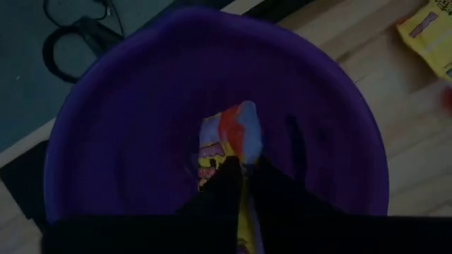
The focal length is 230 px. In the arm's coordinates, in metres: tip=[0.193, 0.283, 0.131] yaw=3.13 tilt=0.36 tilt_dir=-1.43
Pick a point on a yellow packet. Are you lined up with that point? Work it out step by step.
Yellow packet: pixel (229, 137)
Where the gripper would land: (244, 148)
Gap right in the picture ≈ -0.009 m
Gap up in the picture ≈ 0.015 m
Picture right, in the arm's axes = (cos(yaw), sin(yaw)) = (cos(3.13), sin(3.13)) = (-1.000, 0.012)
Picture up, in the arm's axes = (-sin(yaw), cos(yaw)) = (-0.012, -1.000)
Move = gap right · picture right + gap up · picture up = -0.009 · (-1.000, 0.012) + 0.015 · (-0.012, -1.000) = (0.009, -0.015) m
Target = tip + move = (0.193, 0.283) + (0.009, -0.015) = (0.202, 0.268) m
Length of the move = √(0.009² + (-0.015)²) = 0.017 m
Lined up (within 0.02 m)? 0.017 < 0.02, so yes
